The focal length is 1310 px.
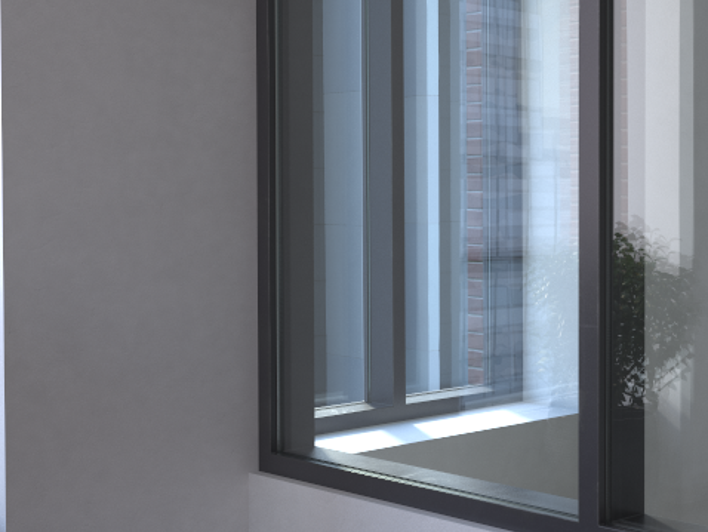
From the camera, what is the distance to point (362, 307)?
3578 mm

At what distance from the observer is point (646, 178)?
9.26ft

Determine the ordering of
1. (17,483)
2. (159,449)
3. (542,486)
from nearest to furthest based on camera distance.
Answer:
(542,486), (17,483), (159,449)

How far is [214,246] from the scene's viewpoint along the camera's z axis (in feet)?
12.5

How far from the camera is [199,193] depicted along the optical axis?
377 centimetres

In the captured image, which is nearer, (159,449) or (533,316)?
(533,316)

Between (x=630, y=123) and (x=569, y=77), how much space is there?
211mm

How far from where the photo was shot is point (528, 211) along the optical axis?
3.10m

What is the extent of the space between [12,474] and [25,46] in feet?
3.60

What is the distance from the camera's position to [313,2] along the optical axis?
371 centimetres

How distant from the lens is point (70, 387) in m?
3.53

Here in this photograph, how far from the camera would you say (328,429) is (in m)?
3.71

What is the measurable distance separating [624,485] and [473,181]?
83 cm

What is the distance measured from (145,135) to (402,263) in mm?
806

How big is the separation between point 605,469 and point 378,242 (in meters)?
0.93

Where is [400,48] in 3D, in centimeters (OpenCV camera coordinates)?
(12, -57, 343)

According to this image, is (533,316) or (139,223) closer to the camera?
(533,316)

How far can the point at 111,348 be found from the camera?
11.8 ft

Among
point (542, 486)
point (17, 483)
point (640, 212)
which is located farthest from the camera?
point (17, 483)

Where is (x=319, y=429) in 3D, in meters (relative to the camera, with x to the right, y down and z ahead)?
(-0.10, 0.46, 3.74)

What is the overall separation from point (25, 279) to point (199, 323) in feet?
1.78

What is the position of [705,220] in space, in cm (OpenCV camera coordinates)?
(74, -10, 271)

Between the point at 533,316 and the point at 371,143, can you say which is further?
the point at 371,143
